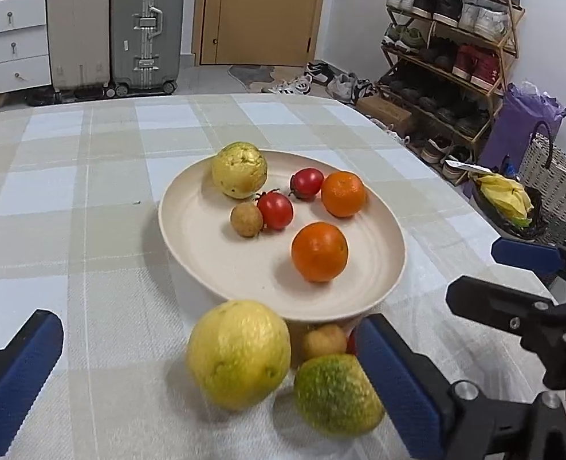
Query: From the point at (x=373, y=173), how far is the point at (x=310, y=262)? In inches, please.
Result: It comes to 8.7 in.
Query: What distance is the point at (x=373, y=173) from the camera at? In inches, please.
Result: Approximately 16.4 in.
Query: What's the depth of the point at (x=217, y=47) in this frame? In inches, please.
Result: Approximately 82.3 in.
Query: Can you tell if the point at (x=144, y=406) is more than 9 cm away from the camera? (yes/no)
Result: Yes
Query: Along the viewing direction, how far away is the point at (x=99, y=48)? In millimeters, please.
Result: About 1327 mm from the camera.
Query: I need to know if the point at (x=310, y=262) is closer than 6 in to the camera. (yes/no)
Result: No
